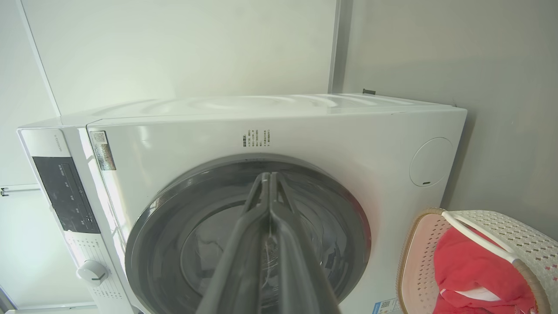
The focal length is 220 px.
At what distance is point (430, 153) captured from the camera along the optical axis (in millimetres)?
454

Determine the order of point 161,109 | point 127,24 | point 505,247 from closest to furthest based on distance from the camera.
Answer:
point 505,247 → point 161,109 → point 127,24

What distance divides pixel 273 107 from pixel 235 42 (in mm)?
557

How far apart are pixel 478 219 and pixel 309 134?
32.9 cm

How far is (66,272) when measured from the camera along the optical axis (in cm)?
99.3

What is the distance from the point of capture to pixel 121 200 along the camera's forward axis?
15.17 inches

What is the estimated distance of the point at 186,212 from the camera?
1.309 feet

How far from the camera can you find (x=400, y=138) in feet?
1.404

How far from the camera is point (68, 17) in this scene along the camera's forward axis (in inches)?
27.71

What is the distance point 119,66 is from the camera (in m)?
0.798

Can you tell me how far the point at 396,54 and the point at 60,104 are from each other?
1261 mm

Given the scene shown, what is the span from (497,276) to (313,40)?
3.092 ft

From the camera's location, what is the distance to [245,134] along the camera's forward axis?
14.84 inches

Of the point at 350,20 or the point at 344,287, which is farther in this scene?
the point at 350,20

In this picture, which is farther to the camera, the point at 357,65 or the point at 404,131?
the point at 357,65

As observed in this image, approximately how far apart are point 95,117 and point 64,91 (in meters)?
0.691

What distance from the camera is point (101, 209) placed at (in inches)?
15.71

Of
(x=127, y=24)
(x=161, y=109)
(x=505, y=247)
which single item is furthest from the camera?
(x=127, y=24)

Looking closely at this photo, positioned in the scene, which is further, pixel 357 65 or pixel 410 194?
pixel 357 65

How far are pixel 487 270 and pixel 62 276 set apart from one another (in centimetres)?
160.5

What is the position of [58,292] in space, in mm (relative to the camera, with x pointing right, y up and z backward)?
(-1140, -614, -1029)

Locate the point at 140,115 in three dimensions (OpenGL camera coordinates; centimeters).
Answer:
(-25.0, 10.4, -37.9)

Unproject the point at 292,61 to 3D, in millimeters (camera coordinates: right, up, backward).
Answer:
(53, 481, -912)
